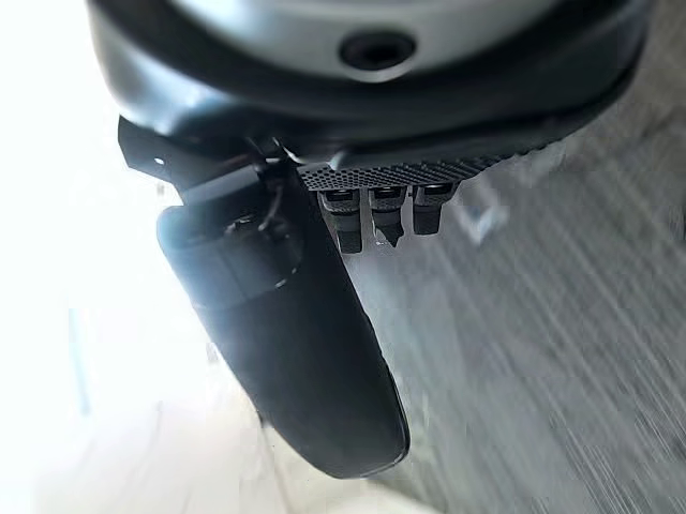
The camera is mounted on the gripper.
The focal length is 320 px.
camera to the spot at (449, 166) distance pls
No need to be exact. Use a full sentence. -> The spot at (449, 166) sits 8 cm from the camera.
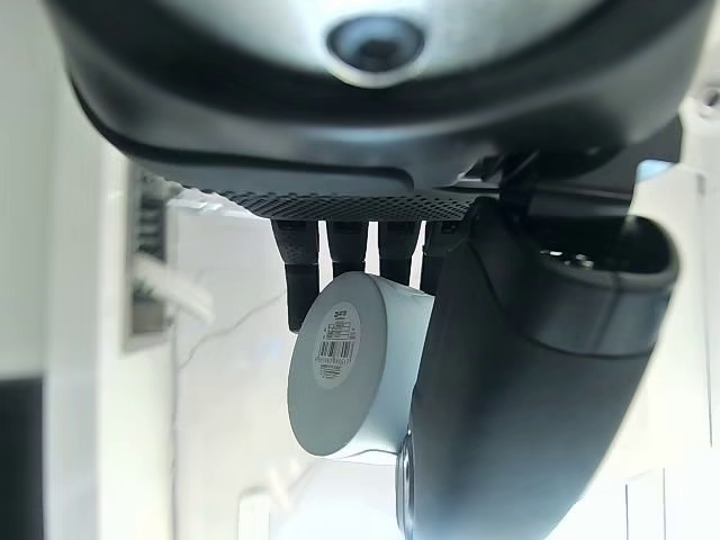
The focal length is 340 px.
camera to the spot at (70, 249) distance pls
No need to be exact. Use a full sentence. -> The spot at (70, 249) sits 31 cm from the camera.
